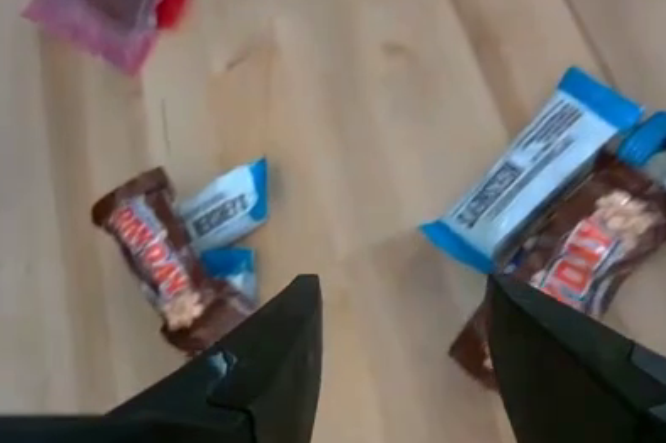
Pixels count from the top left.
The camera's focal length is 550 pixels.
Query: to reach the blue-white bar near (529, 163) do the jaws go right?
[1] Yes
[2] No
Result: [1]
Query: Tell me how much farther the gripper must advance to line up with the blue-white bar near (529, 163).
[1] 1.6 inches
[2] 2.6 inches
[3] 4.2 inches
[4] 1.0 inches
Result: [3]
